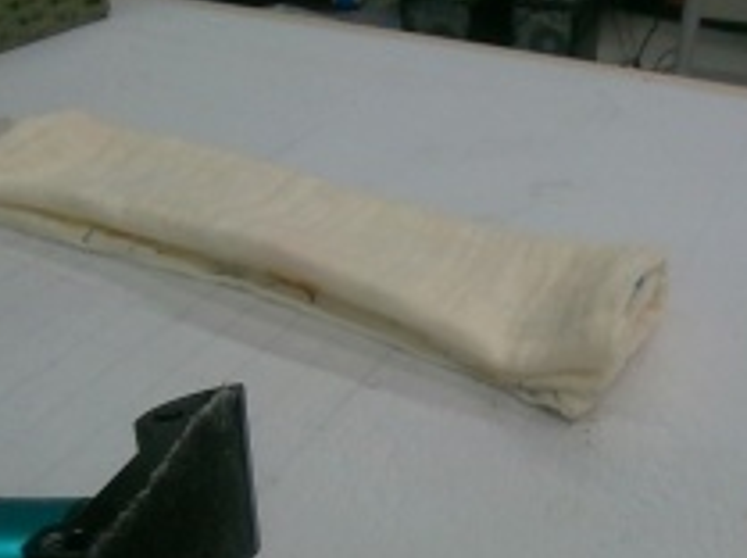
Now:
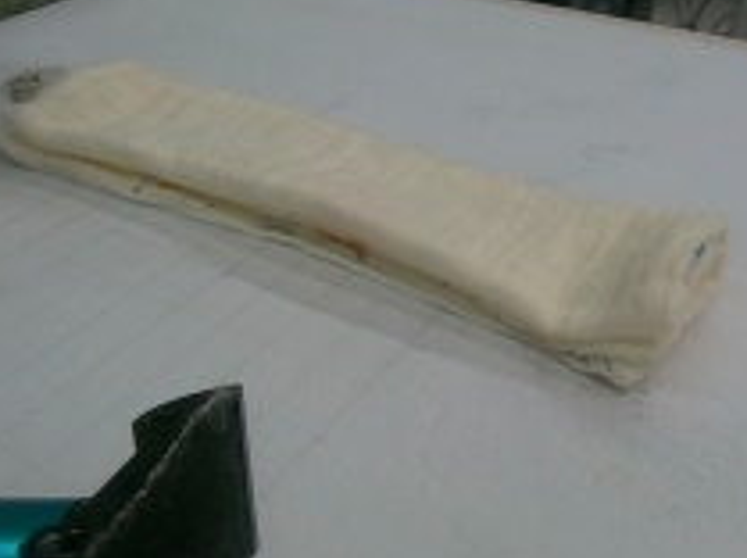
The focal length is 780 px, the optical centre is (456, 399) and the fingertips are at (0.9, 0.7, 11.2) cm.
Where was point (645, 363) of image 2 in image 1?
[592, 393]
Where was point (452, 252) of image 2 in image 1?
[400, 291]
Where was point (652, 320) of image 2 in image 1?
[596, 351]
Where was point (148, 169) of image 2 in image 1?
[96, 218]
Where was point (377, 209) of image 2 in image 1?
[326, 251]
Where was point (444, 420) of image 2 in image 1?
[398, 457]
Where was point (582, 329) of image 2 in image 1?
[530, 363]
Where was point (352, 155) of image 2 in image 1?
[300, 199]
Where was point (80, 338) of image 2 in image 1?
[29, 388]
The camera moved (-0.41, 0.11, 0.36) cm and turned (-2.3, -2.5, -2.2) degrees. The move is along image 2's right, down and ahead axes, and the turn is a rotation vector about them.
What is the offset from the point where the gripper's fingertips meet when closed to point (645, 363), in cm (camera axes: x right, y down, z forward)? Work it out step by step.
Match in image 1: (592, 393)
Lens distortion: small
Corrected for the turn = (592, 393) rotated by (2.3, 2.5, 2.2) degrees = (628, 367)
Parallax in x = 628 - 645 = -17 px
Pixels from centre = 628 - 456 = 172 px
Depth = (focal length * move right - pixels from centre * move ahead) / parallax = (780 * (-0.41) - 172 * 0.36) / (-17) = (-319.8 - 61.92) / (-17) = -381.72 / (-17) = 22.5 cm
Right of the camera = (x - centre x) * depth / focal length = (645 - 456) * 22.5 / 780 = 5.5 cm
Down from the camera = (y - centre y) * depth / focal length = (363 - 399) * 22.5 / 780 = -1.0 cm
From the fingertips = (right, down, depth) - fingertips = (5.5, -1.0, 22.5) - (0.9, 0.7, 11.2) = (4.6, -1.7, 11.3) cm
Between the fingers? no
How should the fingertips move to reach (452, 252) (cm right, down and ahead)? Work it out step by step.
Match in image 1: (400, 291)
Lens distortion: small
Corrected for the turn = (400, 291) rotated by (2.3, 2.5, 2.2) degrees = (439, 258)
Parallax in x = 439 - 452 = -13 px
Pixels from centre = 439 - 456 = -17 px
Depth = (focal length * move right - pixels from centre * move ahead) / parallax = (780 * (-0.41) - (-17) * 0.36) / (-13) = (-319.8 - (-6.12)) / (-13) = -313.68 / (-13) = 24.1 cm
Right of the camera = (x - centre x) * depth / focal length = (452 - 456) * 24.1 / 780 = -0.1 cm
Down from the camera = (y - centre y) * depth / focal length = (252 - 399) * 24.1 / 780 = -4.5 cm
From the fingertips = (right, down, depth) - fingertips = (-0.1, -4.5, 24.1) - (0.9, 0.7, 11.2) = (-1.0, -5.2, 12.9) cm
Between the fingers? no
